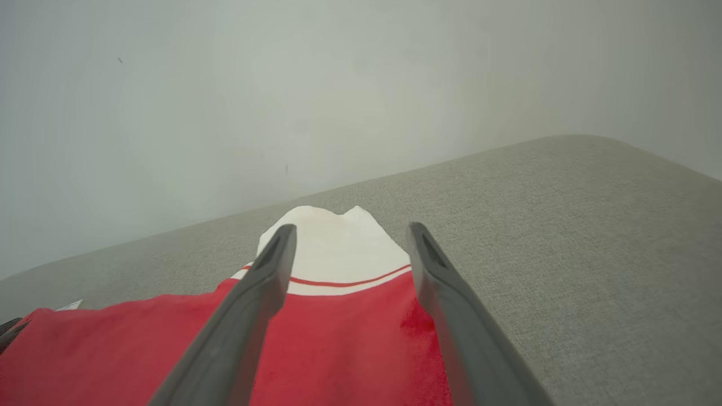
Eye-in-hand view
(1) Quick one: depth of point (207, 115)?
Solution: 46.7 cm
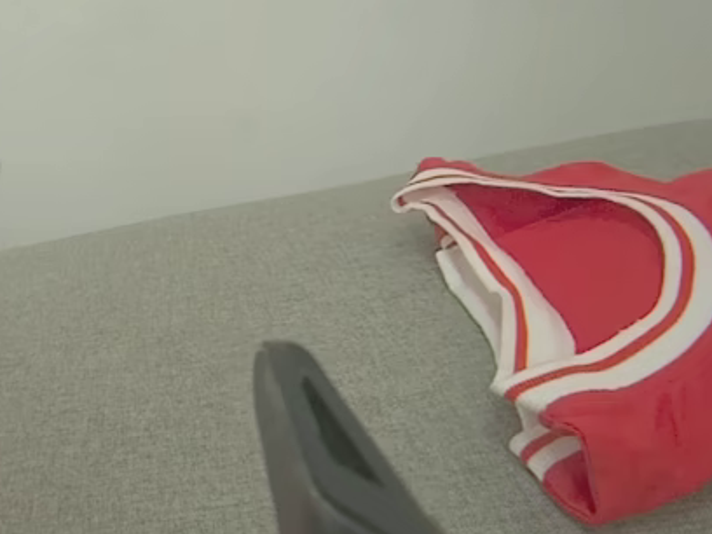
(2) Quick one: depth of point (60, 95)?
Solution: 57.4 cm
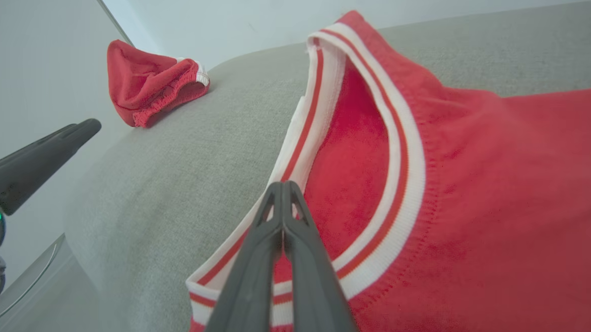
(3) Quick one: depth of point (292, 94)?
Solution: 27.4 cm
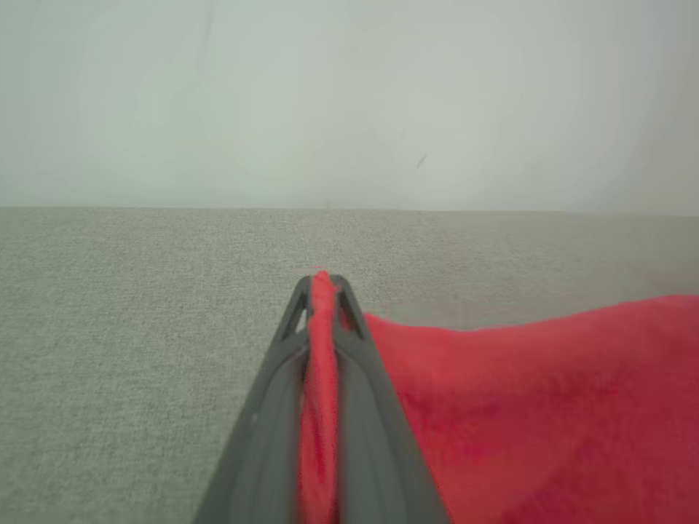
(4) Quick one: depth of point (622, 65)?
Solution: 48.0 cm
